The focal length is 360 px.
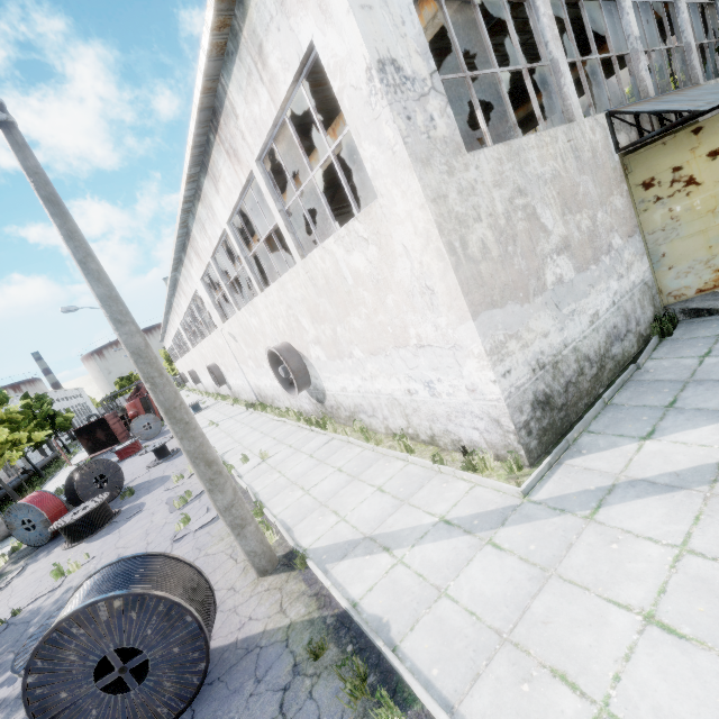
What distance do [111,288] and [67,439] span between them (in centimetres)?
8226

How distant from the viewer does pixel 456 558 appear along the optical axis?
5293mm

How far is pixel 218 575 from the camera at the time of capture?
7496 millimetres

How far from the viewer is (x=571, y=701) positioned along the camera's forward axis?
328 cm

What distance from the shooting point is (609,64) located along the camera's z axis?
54.6 ft

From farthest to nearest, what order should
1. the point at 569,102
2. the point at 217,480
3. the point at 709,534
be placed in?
the point at 569,102
the point at 217,480
the point at 709,534

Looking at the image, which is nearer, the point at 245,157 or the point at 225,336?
the point at 245,157

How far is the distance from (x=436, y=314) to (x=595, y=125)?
245 inches

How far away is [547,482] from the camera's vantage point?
5922mm

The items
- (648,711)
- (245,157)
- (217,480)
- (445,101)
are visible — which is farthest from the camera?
(245,157)

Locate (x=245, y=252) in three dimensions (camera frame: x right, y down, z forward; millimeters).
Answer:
(-4071, -3831, 12836)

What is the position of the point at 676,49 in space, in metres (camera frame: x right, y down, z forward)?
(16.70, -16.29, 18.92)

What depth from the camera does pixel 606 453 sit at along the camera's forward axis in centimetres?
596

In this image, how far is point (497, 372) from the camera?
6.09 meters

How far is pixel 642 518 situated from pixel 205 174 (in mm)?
14121

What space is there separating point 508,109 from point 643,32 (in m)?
7.38

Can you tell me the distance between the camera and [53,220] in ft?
18.5

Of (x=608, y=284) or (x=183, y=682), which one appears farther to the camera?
(x=608, y=284)

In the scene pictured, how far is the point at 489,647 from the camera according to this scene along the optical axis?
3.99 m

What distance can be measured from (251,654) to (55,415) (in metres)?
53.5

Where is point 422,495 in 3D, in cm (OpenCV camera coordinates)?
(124, 267, 702)

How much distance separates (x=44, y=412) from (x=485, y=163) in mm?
56662
